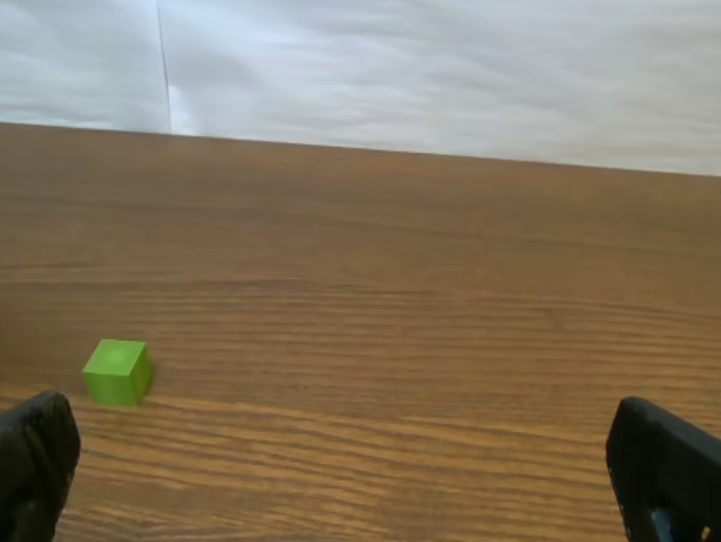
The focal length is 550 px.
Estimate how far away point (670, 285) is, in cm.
43.9
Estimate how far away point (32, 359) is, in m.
0.34
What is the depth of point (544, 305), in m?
0.41
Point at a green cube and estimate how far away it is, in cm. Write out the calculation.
Pixel: (118, 363)
Edge pixels: (117, 341), (117, 404)
Span in the image = 404 - 341 = 63 px
True span ≈ 3.6 cm
Depth = focal length * true span / span in the image = 550 * 3.6 / 63 = 31.4 cm
